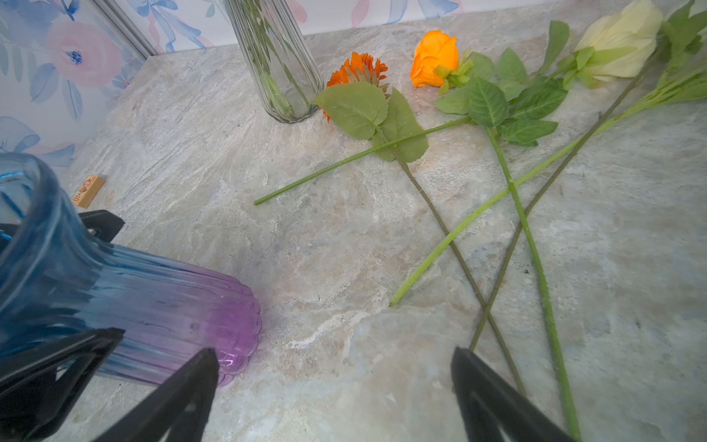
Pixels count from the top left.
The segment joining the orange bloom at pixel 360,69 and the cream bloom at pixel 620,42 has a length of two hundred ninety millimetres.
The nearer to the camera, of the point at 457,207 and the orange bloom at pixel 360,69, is the point at 457,207.
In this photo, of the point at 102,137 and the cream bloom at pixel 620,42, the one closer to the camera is the cream bloom at pixel 620,42.
